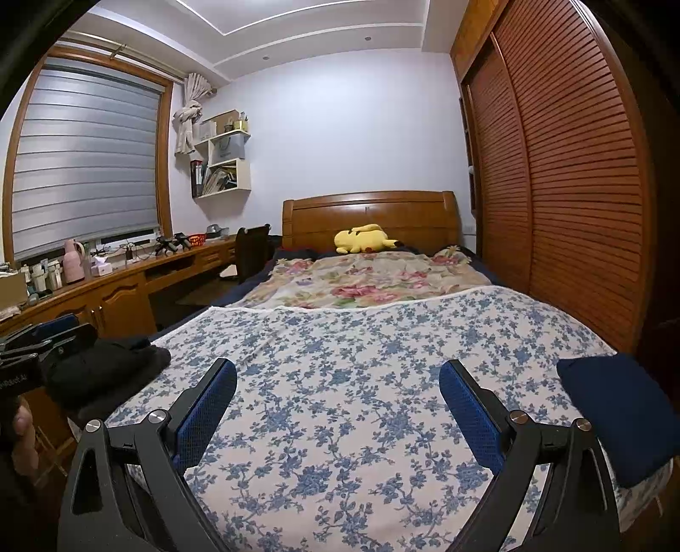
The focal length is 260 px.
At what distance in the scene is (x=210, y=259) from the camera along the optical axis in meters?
1.844

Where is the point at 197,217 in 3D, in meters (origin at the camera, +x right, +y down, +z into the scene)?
(-1.357, -0.712, 2.178)

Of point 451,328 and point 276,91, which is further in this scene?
point 276,91

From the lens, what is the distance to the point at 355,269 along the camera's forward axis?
1640 millimetres

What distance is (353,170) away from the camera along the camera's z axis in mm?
2044

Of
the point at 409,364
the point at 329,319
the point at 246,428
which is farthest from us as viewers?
the point at 329,319

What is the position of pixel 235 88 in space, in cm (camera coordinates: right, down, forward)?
(-105.8, -207.5, 191.1)

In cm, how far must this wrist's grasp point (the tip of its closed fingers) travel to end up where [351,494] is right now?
28.5

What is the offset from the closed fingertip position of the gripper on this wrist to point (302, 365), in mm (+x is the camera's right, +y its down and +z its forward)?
(-93, 145, 498)

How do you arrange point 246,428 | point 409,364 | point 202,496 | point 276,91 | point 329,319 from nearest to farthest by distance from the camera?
point 202,496
point 246,428
point 409,364
point 329,319
point 276,91

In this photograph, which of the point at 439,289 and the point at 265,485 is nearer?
the point at 265,485

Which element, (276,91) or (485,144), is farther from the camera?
(276,91)

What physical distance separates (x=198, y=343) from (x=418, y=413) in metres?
0.698

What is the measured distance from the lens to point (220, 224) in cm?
233.0

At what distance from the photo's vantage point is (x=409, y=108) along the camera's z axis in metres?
1.798

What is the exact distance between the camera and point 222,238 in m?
2.209

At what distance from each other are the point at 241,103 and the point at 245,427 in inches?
107.32

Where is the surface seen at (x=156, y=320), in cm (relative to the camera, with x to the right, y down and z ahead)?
(-111.2, 17.2, 130.3)

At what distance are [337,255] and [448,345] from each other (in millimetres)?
1349

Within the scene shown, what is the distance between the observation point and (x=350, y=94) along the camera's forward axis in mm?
1841

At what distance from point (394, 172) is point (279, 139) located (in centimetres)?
107.1

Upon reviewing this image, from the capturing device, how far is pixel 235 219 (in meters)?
2.305

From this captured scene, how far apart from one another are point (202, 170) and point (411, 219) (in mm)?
1928

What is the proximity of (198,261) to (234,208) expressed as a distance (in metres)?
0.800

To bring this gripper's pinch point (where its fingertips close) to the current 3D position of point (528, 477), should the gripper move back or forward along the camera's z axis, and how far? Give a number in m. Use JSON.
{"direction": "back", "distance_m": 0.088}

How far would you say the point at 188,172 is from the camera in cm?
195.5

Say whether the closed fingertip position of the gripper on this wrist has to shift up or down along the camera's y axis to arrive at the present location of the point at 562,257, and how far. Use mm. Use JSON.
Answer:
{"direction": "up", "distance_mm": 159}
